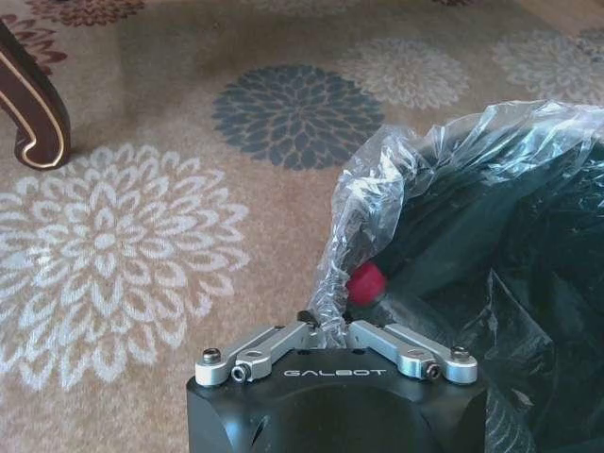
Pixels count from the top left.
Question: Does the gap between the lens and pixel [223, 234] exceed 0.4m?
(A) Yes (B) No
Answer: (A)

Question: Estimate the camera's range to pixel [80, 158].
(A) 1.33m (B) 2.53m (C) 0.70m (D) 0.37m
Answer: (C)

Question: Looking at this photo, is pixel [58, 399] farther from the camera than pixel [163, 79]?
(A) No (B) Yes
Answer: (A)

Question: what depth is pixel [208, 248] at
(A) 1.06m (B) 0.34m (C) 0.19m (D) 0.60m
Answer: (D)

